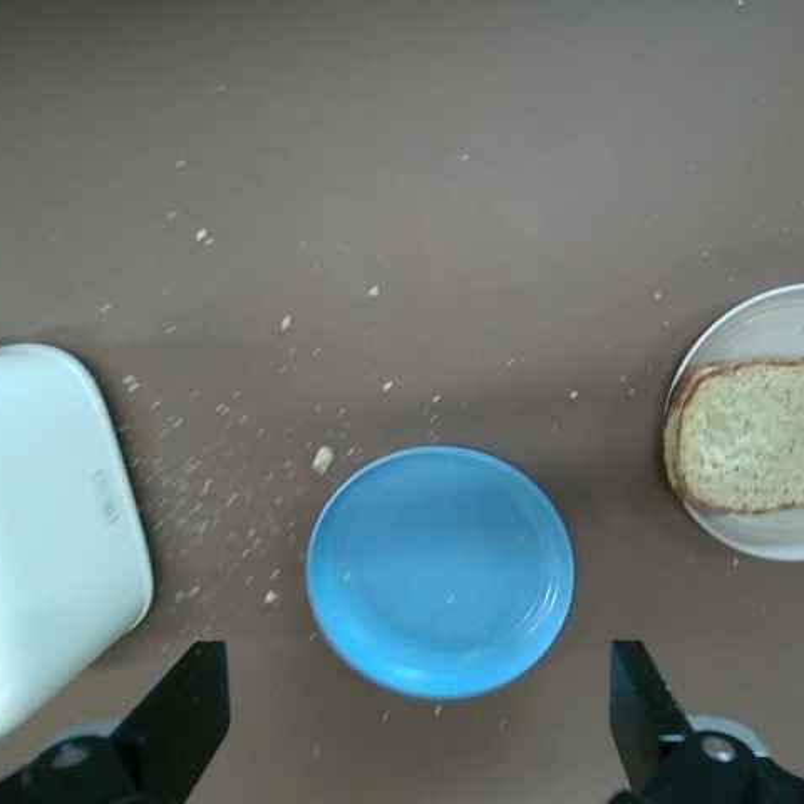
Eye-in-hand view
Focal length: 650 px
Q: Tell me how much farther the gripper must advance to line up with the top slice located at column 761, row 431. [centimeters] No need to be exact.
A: 28 cm.
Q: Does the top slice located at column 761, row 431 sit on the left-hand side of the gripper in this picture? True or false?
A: False.
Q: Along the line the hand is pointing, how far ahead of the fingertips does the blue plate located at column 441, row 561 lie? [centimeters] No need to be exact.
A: 33 cm.
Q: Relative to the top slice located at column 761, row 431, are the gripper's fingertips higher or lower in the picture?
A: Lower.
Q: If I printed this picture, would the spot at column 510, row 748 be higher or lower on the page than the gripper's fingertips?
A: Lower.
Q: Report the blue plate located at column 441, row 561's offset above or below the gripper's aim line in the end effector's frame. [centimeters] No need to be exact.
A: Down by 8 cm.
